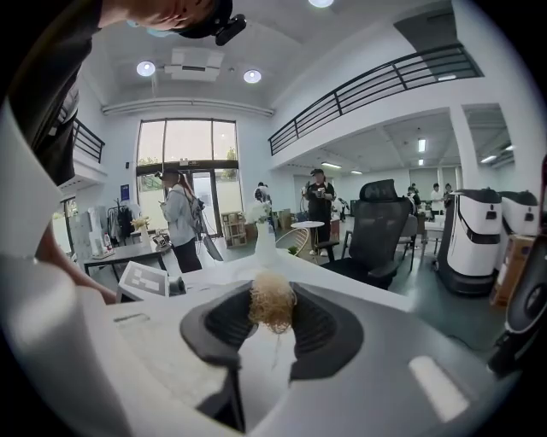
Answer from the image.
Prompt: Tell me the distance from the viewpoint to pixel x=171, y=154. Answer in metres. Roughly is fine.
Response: 3.2 m

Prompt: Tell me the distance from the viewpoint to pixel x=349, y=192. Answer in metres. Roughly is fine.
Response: 5.8 m

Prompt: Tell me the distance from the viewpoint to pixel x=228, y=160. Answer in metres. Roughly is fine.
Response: 4.2 m

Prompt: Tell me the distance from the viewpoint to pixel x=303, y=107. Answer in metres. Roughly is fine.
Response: 3.1 m

